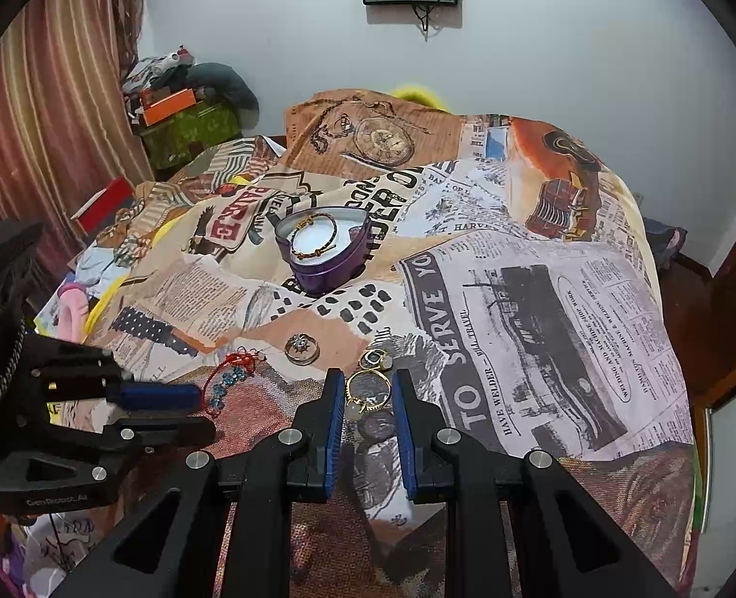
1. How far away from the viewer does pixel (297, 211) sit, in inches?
13.9in
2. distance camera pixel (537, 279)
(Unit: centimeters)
23.7cm
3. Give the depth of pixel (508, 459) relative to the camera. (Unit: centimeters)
6.8cm
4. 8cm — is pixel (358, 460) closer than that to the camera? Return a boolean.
false
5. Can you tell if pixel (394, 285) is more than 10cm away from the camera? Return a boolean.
true
